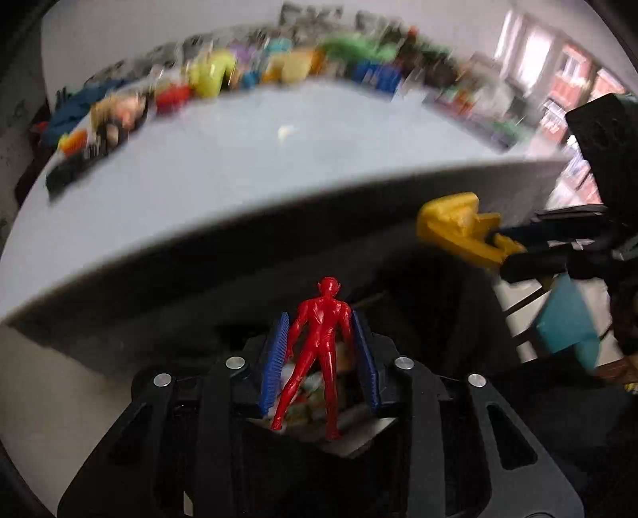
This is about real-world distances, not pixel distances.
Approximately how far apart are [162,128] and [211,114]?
2.52 inches

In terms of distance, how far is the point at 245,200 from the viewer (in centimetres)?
14.9

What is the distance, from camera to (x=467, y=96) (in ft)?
1.20

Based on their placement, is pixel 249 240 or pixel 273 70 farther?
pixel 273 70

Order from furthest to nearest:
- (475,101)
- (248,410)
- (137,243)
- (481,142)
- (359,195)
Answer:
1. (475,101)
2. (481,142)
3. (359,195)
4. (137,243)
5. (248,410)

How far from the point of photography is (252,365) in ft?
0.25

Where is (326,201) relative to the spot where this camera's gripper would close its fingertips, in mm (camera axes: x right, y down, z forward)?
(6, -76, 34)

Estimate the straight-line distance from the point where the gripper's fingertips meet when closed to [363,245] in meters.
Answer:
0.13

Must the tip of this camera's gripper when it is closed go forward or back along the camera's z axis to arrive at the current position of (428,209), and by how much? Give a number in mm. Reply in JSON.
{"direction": "forward", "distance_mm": 31}

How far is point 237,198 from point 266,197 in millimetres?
19

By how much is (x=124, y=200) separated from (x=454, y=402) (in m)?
0.23

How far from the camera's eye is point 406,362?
76 millimetres

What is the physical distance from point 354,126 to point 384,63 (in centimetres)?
23.2

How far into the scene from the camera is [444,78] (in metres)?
0.38

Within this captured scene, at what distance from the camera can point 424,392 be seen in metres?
0.06

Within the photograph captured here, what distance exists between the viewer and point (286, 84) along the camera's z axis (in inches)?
12.40

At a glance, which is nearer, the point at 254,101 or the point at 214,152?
the point at 214,152

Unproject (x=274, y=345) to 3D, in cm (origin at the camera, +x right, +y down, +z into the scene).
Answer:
(-1.7, 3.3, 9.0)

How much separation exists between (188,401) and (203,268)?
11.9 cm

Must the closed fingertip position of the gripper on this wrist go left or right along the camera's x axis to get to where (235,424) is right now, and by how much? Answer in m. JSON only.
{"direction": "left", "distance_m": 0.022}

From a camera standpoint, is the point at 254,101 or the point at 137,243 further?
the point at 254,101

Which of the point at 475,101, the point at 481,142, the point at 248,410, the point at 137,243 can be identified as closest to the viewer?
the point at 248,410

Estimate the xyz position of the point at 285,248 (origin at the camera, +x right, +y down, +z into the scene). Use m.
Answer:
(-0.026, -0.009, 0.191)

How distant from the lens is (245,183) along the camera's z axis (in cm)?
15.8

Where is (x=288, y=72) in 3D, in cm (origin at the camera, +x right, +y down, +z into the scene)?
(-4.7, -29.3, 29.6)

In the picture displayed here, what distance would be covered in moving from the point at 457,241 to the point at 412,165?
0.276 ft

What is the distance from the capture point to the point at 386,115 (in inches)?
10.38
